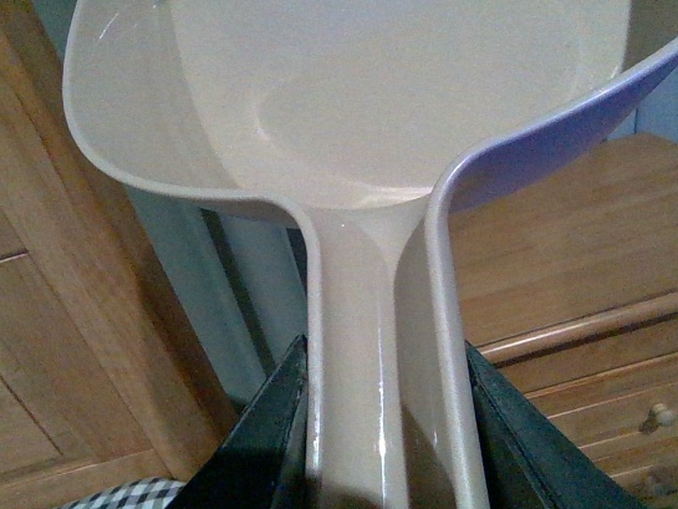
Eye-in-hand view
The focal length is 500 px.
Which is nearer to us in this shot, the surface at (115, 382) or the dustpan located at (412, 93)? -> The dustpan located at (412, 93) is closest.
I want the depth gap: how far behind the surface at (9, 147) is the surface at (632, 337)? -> My estimate is 20 centimeters.
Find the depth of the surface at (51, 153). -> 33 centimeters from the camera.
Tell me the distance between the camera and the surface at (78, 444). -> I'd estimate 46 centimeters.
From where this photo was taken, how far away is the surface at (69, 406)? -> 44 centimeters, roughly.
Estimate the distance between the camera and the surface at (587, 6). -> Its depth is about 17 centimeters.
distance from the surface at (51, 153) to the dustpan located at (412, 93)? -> The distance is about 26 centimeters.
